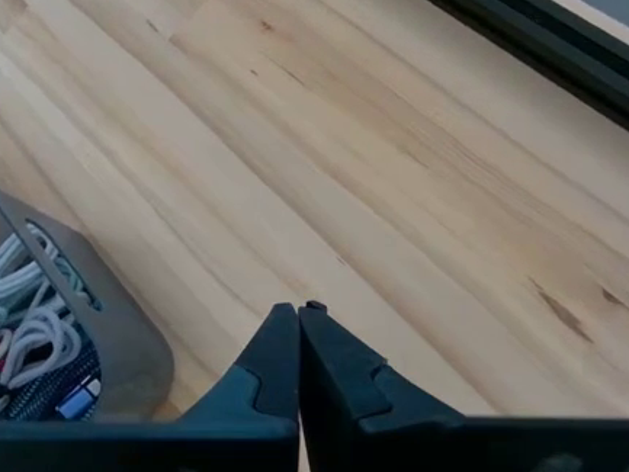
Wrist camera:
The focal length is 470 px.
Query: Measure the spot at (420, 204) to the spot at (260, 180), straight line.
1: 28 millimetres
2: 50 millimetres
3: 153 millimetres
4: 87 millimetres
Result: 4: 87 millimetres
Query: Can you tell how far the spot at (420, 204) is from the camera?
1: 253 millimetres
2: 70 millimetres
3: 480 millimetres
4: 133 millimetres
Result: 1: 253 millimetres
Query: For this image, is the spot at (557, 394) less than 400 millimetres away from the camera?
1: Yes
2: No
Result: 1: Yes
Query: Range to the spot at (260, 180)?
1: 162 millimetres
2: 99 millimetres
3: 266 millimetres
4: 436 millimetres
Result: 3: 266 millimetres
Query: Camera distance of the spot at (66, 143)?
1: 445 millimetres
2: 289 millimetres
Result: 2: 289 millimetres
